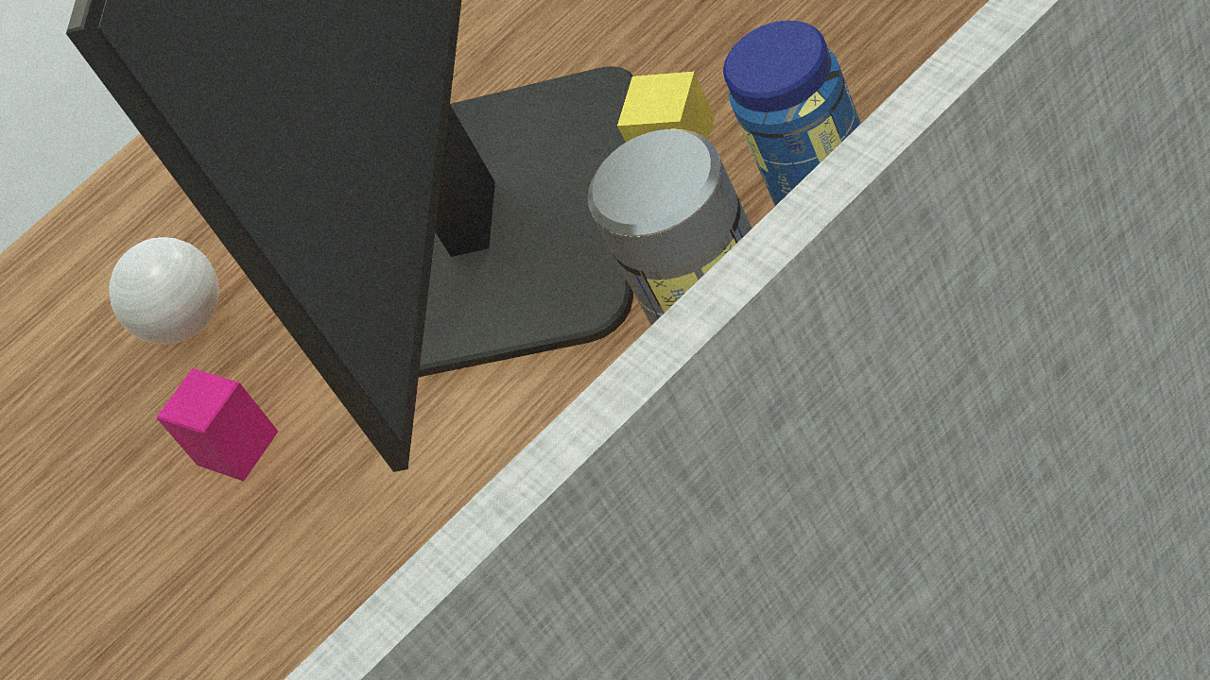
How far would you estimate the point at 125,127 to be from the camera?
169.8 centimetres

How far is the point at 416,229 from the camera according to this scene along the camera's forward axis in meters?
1.121

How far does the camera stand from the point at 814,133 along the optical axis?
112.6 centimetres

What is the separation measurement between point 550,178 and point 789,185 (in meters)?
0.180

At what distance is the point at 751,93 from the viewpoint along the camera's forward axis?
3.645ft

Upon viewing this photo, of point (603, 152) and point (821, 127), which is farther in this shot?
point (603, 152)

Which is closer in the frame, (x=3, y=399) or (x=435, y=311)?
(x=435, y=311)

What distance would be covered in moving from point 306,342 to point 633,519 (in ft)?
1.216

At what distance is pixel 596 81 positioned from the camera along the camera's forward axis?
131.6 cm

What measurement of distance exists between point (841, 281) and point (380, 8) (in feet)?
1.792

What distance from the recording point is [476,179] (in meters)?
1.259

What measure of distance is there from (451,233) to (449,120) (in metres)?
0.068

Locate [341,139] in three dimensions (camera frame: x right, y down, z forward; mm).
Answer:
(-132, -101, 1047)

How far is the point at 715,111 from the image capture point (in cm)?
127.6

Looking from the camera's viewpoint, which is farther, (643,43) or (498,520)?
(643,43)

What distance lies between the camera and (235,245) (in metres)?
0.920

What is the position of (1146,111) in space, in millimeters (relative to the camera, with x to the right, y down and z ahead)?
(186, -78, 717)
